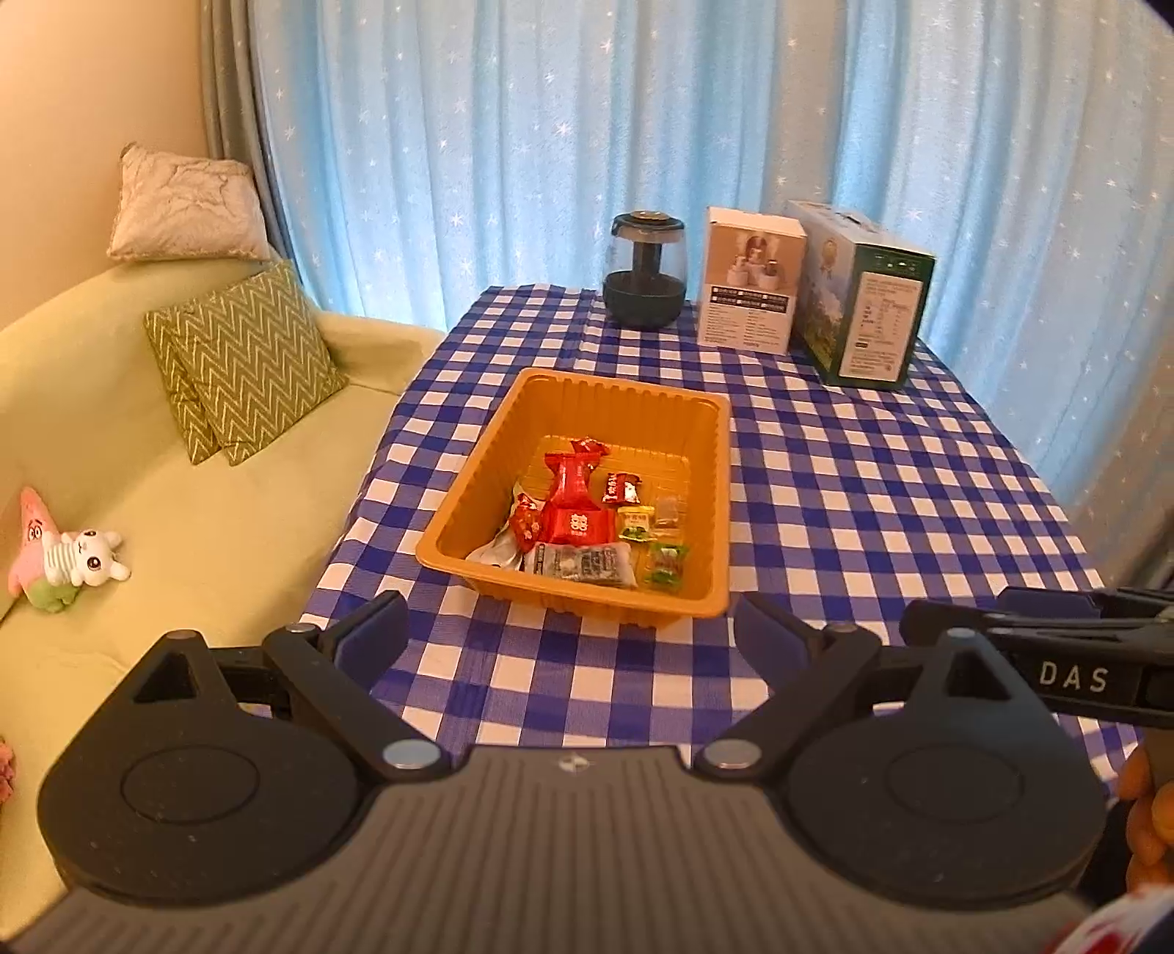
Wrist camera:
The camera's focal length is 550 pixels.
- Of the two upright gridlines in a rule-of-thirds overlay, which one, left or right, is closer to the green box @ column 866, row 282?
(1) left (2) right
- (2)
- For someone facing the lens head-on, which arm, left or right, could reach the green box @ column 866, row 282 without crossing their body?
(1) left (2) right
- (1)
